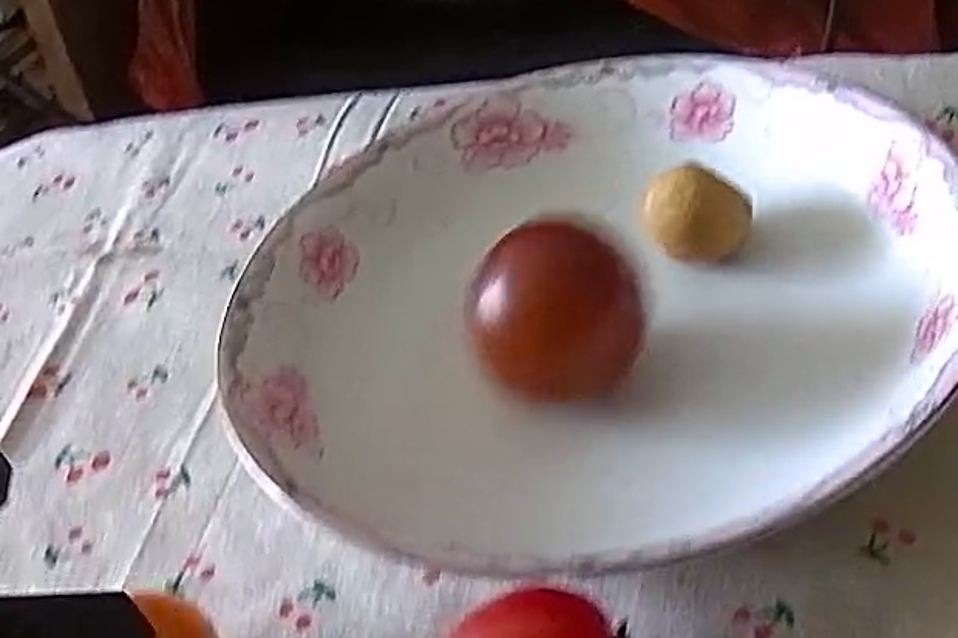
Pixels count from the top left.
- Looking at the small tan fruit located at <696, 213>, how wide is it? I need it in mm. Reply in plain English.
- The estimated width of the small tan fruit located at <696, 213> is 28 millimeters.
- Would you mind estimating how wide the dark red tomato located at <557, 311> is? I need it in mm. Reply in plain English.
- The physical width of the dark red tomato located at <557, 311> comes out to 38 millimeters.
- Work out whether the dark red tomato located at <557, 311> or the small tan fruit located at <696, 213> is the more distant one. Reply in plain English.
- Seen from the camera, of the dark red tomato located at <557, 311> and the small tan fruit located at <696, 213> the further one is the small tan fruit.
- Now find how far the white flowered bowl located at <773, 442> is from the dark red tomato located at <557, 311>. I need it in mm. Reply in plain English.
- The distance separating the dark red tomato located at <557, 311> and the white flowered bowl located at <773, 442> is roughly 52 millimeters.
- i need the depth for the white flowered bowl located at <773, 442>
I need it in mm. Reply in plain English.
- From the lens, the white flowered bowl located at <773, 442> is about 238 millimeters away.
